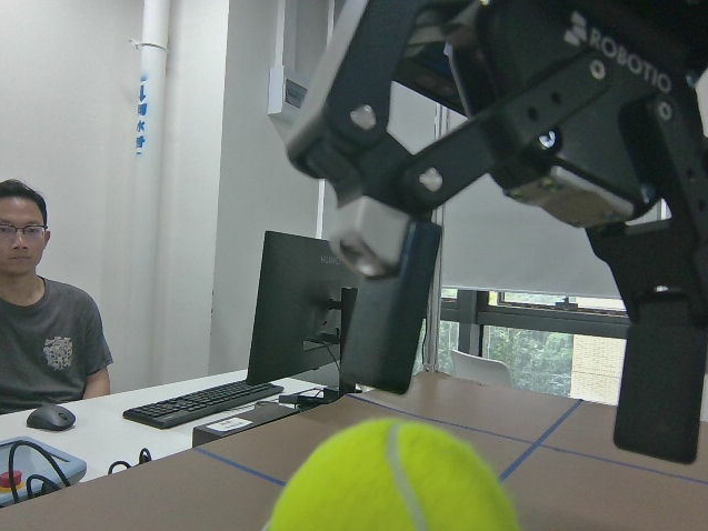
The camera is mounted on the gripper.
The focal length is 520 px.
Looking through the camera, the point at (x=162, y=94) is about 8 feet away.
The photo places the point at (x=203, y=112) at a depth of 8 feet.
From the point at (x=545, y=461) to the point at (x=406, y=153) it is 3 feet.
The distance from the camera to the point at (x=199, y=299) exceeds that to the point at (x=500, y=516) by 8 feet.
